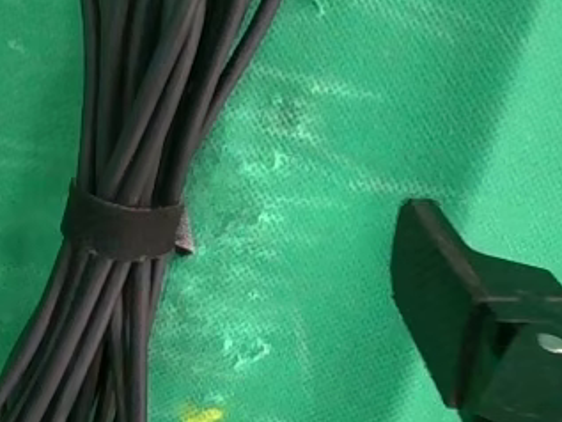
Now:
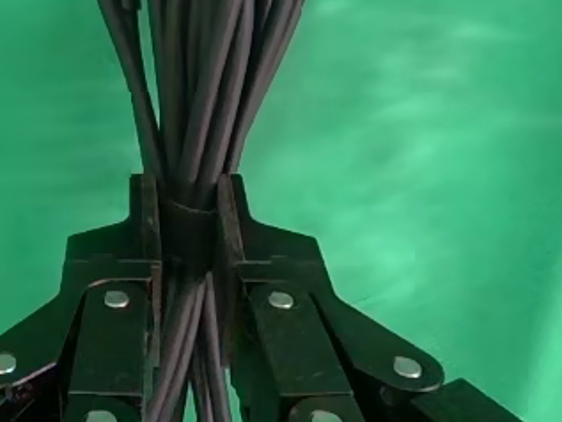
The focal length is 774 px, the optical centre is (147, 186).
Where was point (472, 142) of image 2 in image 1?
[321, 209]
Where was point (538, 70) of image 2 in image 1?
[392, 134]
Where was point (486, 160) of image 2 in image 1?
[336, 229]
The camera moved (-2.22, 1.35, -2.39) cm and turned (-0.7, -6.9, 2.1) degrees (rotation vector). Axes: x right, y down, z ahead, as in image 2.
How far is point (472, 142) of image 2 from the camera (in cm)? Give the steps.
In image 1: (321, 209)
Lens distortion: small
Without the rotation = (321, 209) rotated by (0.7, 6.9, -2.1) degrees = (423, 192)
Parallax in y = 192 - 142 = 50 px
Pixels from centre = 192 - 186 = 6 px
Depth = (focal length * move down - pixels from centre * move ahead) / parallax = (774 * 1.35 - 6 * (-2.39)) / 50 = (1044.9 - (-14.34)) / 50 = 1059.24 / 50 = 21.2 cm
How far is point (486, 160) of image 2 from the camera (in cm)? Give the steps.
In image 1: (336, 229)
Lens distortion: small
Without the rotation = (336, 229) rotated by (0.7, 6.9, -2.1) degrees = (439, 212)
Parallax in y = 212 - 160 = 52 px
Pixels from centre = 212 - 186 = 26 px
Depth = (focal length * move down - pixels from centre * move ahead) / parallax = (774 * 1.35 - 26 * (-2.39)) / 52 = (1044.9 - (-62.14)) / 52 = 1107.04 / 52 = 21.3 cm
